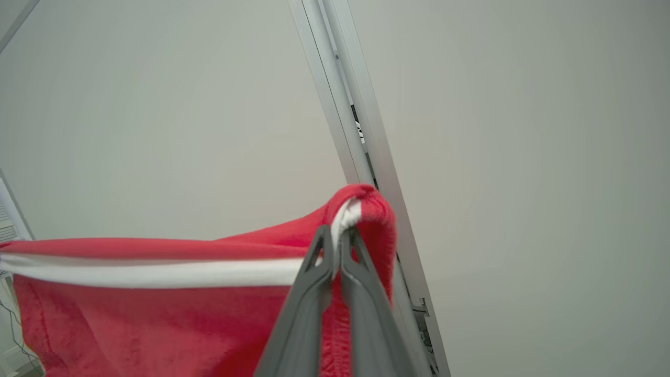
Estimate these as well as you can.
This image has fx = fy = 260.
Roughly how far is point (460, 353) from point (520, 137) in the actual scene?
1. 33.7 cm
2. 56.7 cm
1
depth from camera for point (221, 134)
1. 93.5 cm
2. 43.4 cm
2
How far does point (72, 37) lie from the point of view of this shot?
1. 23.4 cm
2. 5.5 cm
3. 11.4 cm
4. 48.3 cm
4
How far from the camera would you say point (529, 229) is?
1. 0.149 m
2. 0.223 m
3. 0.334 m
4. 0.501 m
3
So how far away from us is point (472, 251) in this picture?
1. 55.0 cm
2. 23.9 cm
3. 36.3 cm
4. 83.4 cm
3
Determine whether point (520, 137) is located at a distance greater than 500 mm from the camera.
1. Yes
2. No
2
